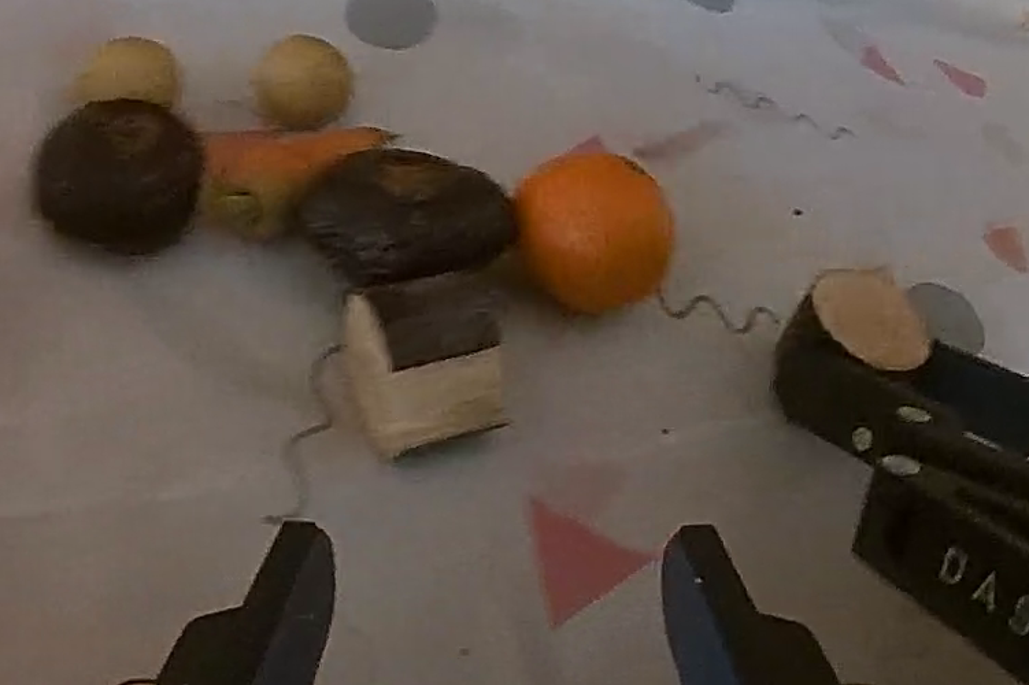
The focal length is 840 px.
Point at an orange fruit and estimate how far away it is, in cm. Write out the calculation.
Pixel: (596, 233)
Edges: (566, 153), (622, 306)
Apparent size = √((622 - 566)² + (306 - 153)²) = 163 px
True size ≈ 3.8 cm
Depth = focal length · true size / apparent size = 840 · 3.8 / 163 = 19.6 cm
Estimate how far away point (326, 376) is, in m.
0.177
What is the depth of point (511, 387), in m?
0.188
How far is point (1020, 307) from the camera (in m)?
0.257
